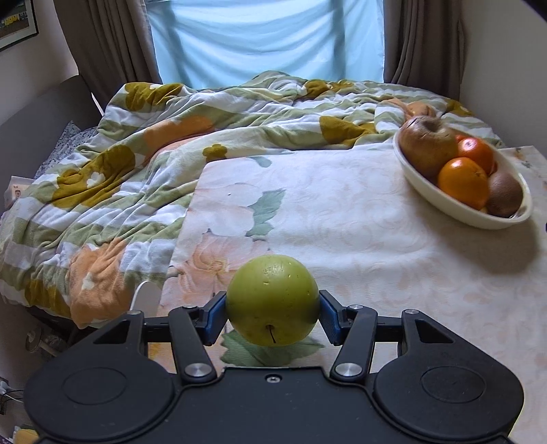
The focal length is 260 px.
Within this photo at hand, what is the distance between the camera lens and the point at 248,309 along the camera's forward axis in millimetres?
119

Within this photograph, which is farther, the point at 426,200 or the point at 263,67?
the point at 263,67

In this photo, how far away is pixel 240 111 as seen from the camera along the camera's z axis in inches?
30.51

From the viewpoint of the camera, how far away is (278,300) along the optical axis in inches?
4.60

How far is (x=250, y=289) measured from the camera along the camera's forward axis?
0.120 meters

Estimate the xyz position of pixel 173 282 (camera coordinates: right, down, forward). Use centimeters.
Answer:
(-8.4, 3.7, 20.0)

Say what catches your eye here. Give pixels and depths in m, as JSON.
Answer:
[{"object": "yellow-green apple", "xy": [272, 300], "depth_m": 0.117}]

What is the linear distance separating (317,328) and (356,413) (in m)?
0.127

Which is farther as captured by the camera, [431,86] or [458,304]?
[431,86]

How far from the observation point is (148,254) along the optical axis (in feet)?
1.547

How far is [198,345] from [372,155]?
30.4 centimetres

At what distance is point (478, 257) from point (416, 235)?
70 millimetres

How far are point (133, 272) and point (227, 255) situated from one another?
346mm

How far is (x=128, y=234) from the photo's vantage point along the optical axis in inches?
20.88

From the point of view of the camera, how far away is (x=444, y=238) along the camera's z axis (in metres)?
0.202

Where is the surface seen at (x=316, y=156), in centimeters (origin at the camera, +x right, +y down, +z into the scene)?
(5.4, -10.3, 30.6)

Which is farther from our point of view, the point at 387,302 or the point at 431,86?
the point at 431,86

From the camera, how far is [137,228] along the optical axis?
0.536 m
